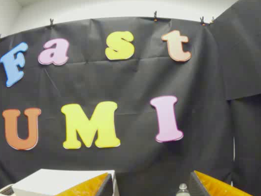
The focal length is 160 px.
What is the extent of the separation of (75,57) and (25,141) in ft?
2.309

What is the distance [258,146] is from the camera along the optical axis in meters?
0.636

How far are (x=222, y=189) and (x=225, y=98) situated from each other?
1.031m

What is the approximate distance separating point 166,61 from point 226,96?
49.3 cm

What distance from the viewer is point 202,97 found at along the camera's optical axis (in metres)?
0.952

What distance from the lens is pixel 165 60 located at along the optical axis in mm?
990

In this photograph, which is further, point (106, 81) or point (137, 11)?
point (137, 11)

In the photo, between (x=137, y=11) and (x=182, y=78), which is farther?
(x=137, y=11)

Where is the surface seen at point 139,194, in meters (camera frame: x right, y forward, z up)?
(0.040, 0.795, -0.662)

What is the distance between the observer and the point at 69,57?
0.979 metres

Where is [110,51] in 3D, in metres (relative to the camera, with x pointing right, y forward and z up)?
(-0.138, 0.999, 0.346)

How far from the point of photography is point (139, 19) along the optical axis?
107.7 centimetres

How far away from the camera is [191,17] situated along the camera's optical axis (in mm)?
1167

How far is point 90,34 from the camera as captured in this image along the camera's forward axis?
1014 mm

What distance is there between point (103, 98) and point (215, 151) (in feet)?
2.662

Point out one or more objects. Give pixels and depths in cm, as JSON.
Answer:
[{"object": "microwave oven", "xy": [60, 188], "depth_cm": 46.9}]

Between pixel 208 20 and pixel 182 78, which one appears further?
pixel 208 20

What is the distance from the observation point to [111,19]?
1053mm
